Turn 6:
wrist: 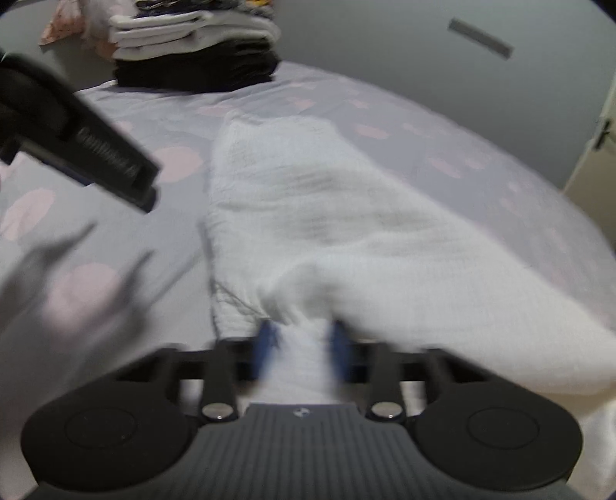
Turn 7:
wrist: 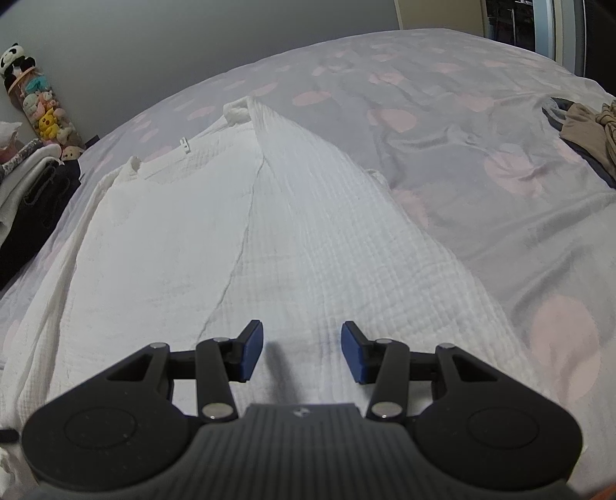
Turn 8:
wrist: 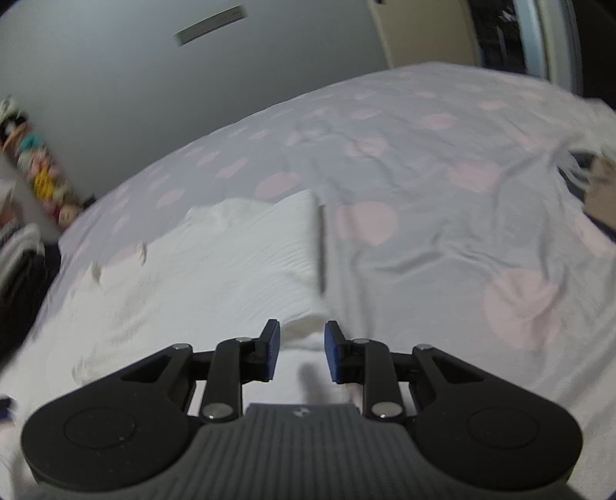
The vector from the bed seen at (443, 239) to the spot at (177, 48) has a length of 1757 mm.
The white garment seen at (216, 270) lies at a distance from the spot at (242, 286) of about 56 mm.
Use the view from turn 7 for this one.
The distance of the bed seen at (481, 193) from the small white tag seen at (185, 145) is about 447 mm.
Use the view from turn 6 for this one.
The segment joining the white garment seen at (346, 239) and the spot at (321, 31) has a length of 1927 mm.
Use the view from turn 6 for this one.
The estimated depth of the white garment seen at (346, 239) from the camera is 213 mm.
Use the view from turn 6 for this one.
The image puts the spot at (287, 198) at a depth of 239 mm.
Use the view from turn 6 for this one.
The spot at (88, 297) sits 157 mm from the camera.
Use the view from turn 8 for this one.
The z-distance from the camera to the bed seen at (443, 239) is 234 mm.
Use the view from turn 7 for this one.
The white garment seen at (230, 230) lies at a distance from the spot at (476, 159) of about 258 mm.
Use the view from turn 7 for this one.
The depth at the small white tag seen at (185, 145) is 439 mm.
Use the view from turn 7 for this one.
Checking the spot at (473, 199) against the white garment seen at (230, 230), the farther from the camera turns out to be the white garment seen at (230, 230).
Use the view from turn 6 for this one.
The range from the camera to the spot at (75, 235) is 190 mm.
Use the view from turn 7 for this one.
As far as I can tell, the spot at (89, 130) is 1423 mm from the camera.
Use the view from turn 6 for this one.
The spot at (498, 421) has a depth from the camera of 48 mm.
